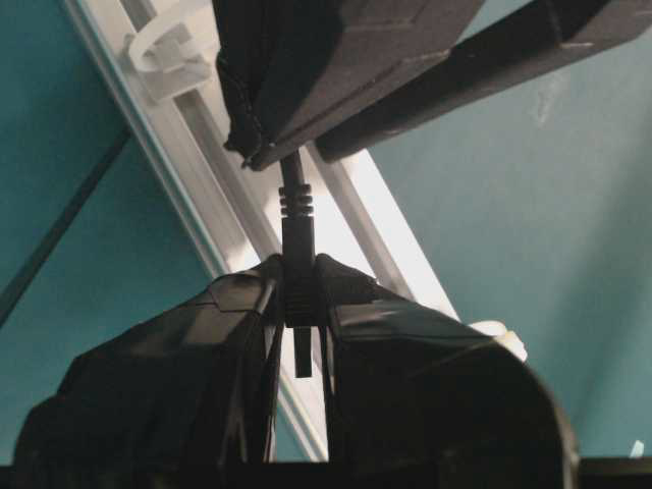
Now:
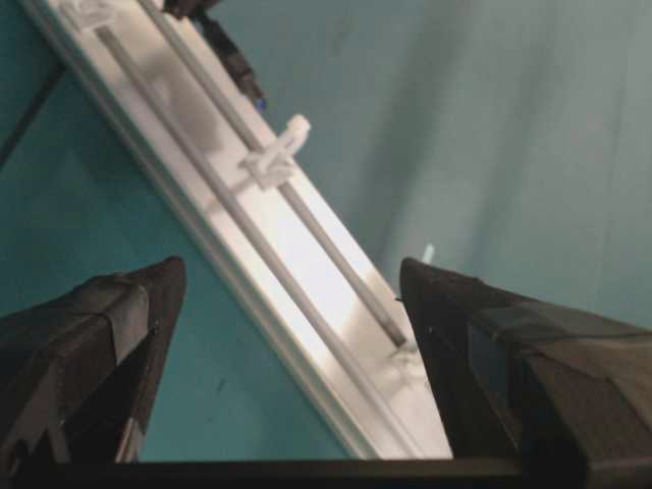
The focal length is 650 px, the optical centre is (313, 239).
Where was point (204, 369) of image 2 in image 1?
out of view
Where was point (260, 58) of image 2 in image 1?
[425, 124]
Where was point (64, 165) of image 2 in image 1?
[110, 304]
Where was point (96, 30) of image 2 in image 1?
[178, 97]
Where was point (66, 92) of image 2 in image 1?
[124, 176]
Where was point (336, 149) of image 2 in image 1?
[522, 281]
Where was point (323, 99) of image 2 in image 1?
[512, 195]
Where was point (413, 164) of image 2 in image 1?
[629, 307]
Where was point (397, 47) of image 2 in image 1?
[629, 109]
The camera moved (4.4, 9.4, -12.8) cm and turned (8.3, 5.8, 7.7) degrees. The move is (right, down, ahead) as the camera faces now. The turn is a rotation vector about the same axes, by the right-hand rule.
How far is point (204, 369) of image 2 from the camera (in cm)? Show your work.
Same point in image 1: out of view, so can't triangulate
Depth by eye ≈ 30.8 cm
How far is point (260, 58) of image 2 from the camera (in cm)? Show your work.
Same point in image 1: (425, 124)
Lens distortion: small
Corrected for the turn = (425, 124) rotated by (-8.3, -5.8, -7.7) degrees = (347, 211)
Parallax in y = 211 − 58 = 153 px
Pixels from centre = 211 − 239 = -28 px
Depth = (focal length × move down − pixels from centre × move ahead) ÷ parallax = (650 × 9.4 − (-28) × (-12.8)) ÷ 153 = (6110 − 358.4) ÷ 153 = 5751.6 ÷ 153 = 37.6 cm
